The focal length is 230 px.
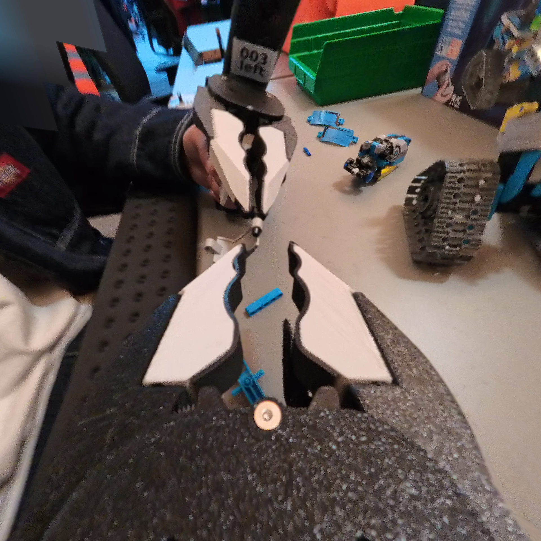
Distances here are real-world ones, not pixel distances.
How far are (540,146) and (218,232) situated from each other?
292 mm

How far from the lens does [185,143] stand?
0.901ft

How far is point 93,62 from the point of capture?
224.1 cm

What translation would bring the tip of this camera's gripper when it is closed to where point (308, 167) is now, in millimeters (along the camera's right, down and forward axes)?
(60, -149, 208)

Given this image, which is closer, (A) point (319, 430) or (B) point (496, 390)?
(A) point (319, 430)

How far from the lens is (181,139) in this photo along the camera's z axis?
0.276 meters

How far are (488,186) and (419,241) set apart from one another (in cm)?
7.6

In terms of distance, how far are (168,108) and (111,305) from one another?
0.846 ft

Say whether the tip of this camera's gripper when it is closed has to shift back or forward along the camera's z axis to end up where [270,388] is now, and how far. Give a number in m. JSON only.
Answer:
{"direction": "forward", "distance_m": 0.026}

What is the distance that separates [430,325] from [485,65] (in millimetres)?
449

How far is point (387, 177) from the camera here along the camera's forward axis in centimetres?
32.5

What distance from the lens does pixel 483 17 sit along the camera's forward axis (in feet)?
1.106

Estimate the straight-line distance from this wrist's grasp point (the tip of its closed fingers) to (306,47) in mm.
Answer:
672

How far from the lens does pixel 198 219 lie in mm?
312

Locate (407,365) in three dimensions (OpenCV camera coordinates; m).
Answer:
(0.040, 0.028, 0.066)

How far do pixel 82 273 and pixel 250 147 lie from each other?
0.235m

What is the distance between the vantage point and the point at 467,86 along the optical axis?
0.389 meters

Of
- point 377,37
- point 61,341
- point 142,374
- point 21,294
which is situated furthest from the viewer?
point 377,37

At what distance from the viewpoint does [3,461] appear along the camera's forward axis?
0.183 metres

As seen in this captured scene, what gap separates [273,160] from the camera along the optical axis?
6.99 inches

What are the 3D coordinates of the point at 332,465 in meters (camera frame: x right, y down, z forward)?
(0.012, 0.038, 0.044)

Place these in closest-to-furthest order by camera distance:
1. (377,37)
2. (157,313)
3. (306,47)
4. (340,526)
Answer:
(340,526) < (157,313) < (377,37) < (306,47)

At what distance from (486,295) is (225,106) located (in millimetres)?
287

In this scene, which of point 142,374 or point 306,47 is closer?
point 142,374

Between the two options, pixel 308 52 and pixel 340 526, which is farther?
pixel 308 52

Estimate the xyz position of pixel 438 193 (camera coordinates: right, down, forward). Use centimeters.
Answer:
(17.5, -8.0, 23.5)

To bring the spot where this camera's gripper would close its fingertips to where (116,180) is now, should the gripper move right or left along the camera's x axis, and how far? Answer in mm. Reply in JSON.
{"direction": "left", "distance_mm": 222}
